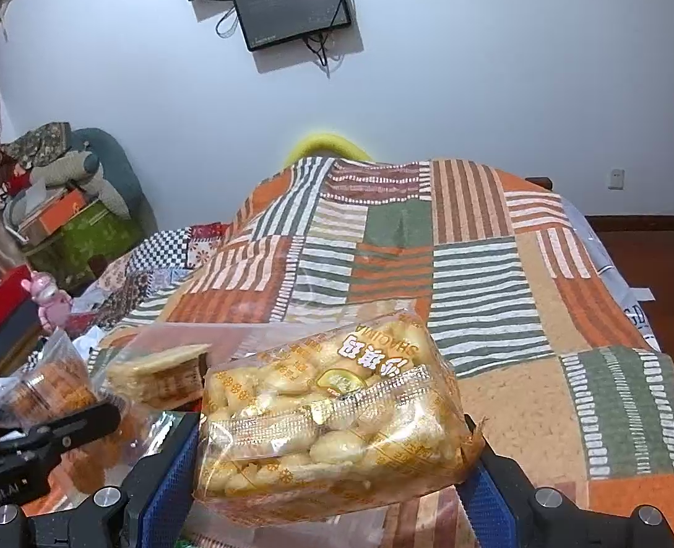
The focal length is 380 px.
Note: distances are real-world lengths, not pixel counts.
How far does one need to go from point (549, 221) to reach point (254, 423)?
1.780ft

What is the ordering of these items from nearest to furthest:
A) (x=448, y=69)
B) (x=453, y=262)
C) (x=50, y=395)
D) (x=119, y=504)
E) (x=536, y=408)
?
(x=119, y=504) → (x=50, y=395) → (x=536, y=408) → (x=453, y=262) → (x=448, y=69)

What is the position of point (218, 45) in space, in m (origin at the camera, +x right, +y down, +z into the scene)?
(-0.452, -0.927, 1.281)

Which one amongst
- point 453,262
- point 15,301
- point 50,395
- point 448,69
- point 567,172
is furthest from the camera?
point 567,172

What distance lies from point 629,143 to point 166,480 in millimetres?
1831

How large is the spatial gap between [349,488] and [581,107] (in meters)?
1.650

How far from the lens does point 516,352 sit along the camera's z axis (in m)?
0.310

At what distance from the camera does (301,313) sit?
0.508 m

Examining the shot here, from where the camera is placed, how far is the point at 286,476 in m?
0.081

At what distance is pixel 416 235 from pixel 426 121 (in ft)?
3.213

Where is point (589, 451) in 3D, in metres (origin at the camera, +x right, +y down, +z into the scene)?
(0.157, 0.102, 0.178)

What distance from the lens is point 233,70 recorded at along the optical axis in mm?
1339

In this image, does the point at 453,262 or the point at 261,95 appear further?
the point at 261,95

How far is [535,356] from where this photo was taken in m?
0.287

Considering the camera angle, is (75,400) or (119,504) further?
(75,400)

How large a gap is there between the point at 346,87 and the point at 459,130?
17.96 inches

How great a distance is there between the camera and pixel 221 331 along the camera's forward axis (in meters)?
0.306

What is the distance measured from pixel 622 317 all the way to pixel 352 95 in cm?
129.2

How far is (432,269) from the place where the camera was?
513 millimetres

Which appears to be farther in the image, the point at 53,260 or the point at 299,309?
the point at 53,260

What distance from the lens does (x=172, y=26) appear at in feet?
4.049

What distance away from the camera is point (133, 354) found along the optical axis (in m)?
0.312

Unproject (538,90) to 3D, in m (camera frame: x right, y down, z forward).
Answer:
(0.768, -0.732, 1.206)
